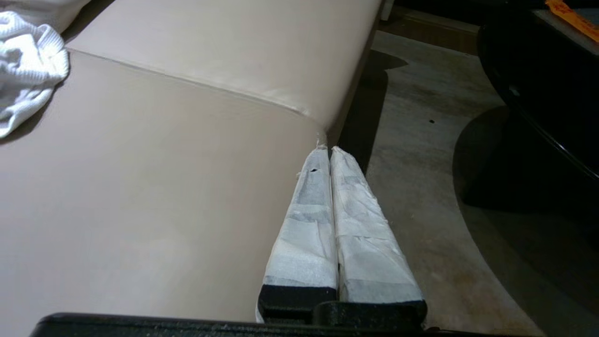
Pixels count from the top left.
- what is distance of the spot at (x=438, y=269) to the camera
- 30.1 inches
- How big is the depth gap between the spot at (x=537, y=244) and the spot at (x=127, y=119)?
- 16.8 inches
- What is the depth value of the spot at (x=3, y=131)?
- 14.0 inches
- Estimate the real-world distance between the spot at (x=28, y=156) and the spot at (x=32, y=186).
- 2.0 inches
- Report the depth value at the spot at (x=32, y=186).
- 12.7 inches
- Between the spot at (x=457, y=243) and the spot at (x=28, y=156), what's closest to the camera?
- the spot at (x=28, y=156)
